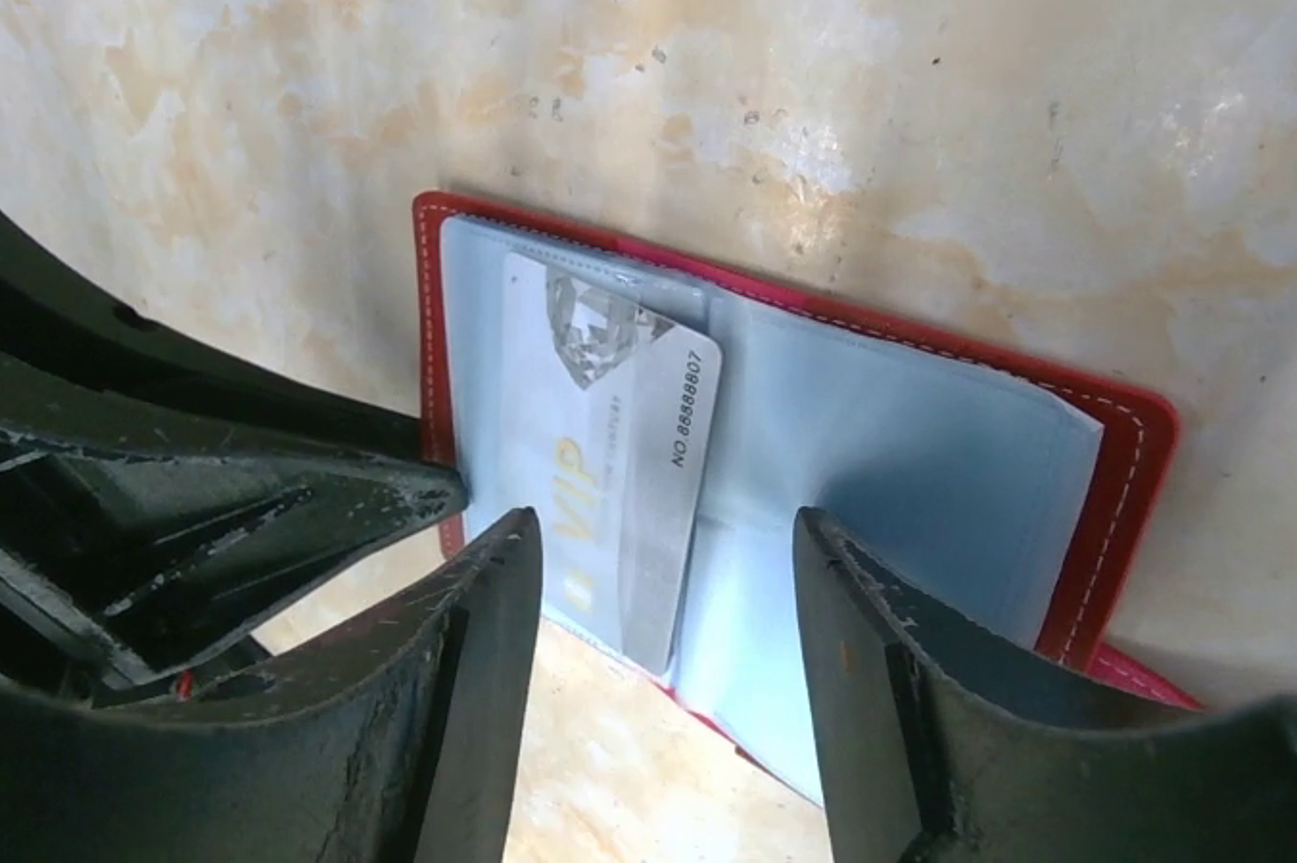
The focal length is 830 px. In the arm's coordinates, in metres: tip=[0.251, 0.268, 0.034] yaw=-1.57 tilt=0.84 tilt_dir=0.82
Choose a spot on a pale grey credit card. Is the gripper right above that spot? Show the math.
Pale grey credit card: at (616, 463)
Going straight down, the gripper lands at: (721, 493)
Gap right in the picture ≈ -0.025 m
Gap up in the picture ≈ 0.001 m
Picture right, in the arm's axes = (cos(yaw), sin(yaw)) = (cos(-1.57), sin(-1.57)) = (0.001, -1.000)
Picture up, in the arm's axes = (-sin(yaw), cos(yaw)) = (1.000, 0.001)
Move = gap right · picture right + gap up · picture up = -0.025 · (0.001, -1.000) + 0.001 · (1.000, 0.001) = (0.001, 0.025) m
Target = tip + move = (0.251, 0.268) + (0.001, 0.025) = (0.252, 0.293) m
Distance to move = √(0.001² + 0.025²) = 0.025 m
Lined up (within 0.02 m)? 0.025 ≥ 0.02, so no
